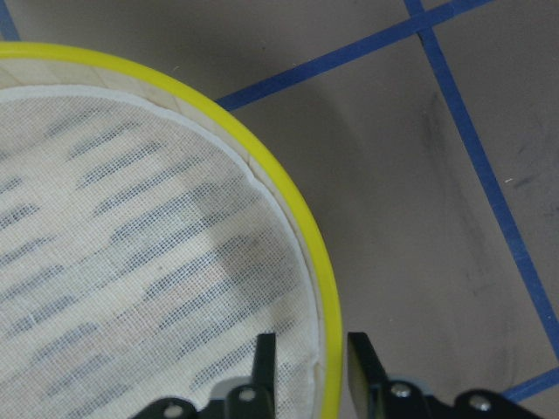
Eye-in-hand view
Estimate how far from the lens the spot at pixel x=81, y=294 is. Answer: 20.8 centimeters
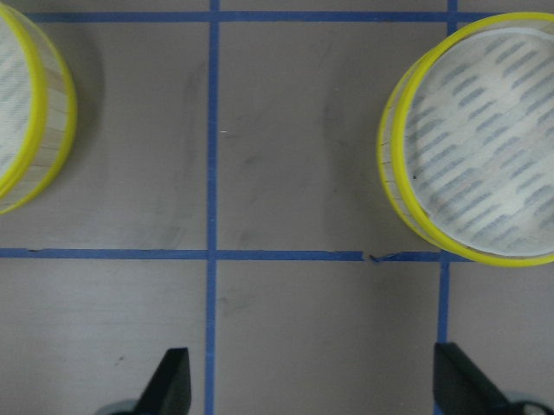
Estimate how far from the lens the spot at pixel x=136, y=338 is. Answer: 41.4 centimeters
